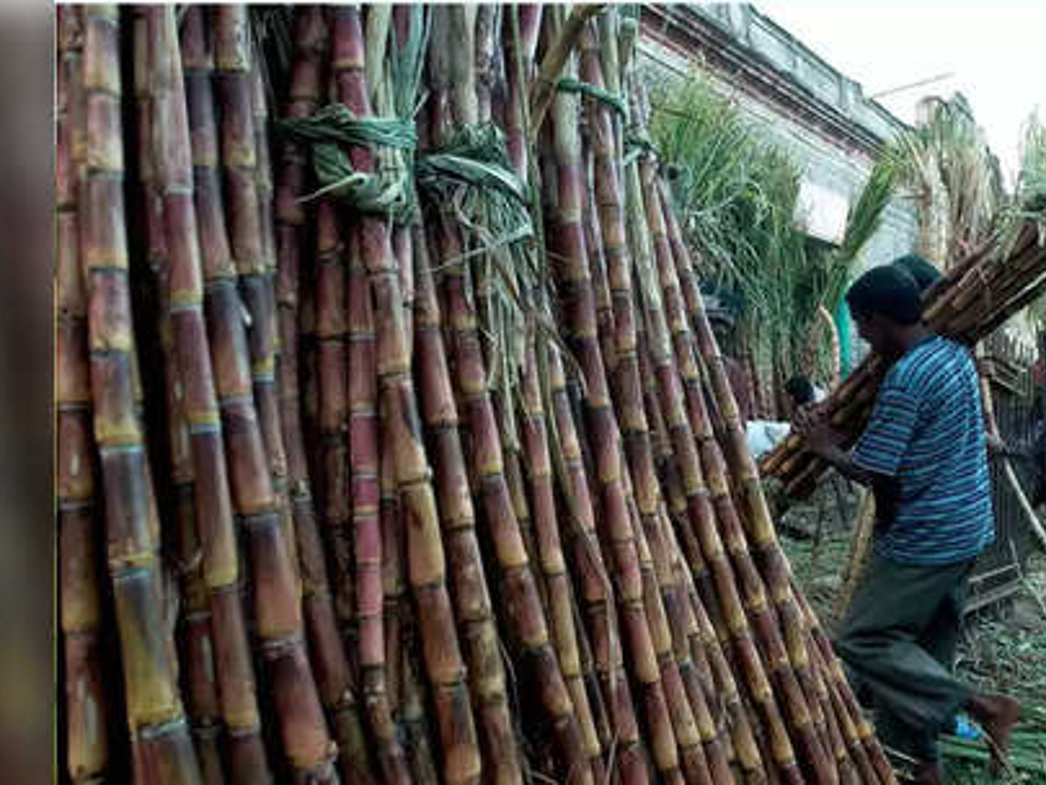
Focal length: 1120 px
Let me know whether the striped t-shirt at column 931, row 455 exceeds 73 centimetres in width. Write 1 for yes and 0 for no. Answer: 0
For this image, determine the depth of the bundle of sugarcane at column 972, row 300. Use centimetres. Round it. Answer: Roughly 359 centimetres.
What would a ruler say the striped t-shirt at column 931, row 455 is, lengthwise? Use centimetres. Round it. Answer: Roughly 69 centimetres.
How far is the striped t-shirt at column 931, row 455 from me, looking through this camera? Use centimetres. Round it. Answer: Roughly 350 centimetres.
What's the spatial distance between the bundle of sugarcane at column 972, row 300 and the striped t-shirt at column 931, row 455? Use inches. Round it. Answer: Roughly 21 inches.
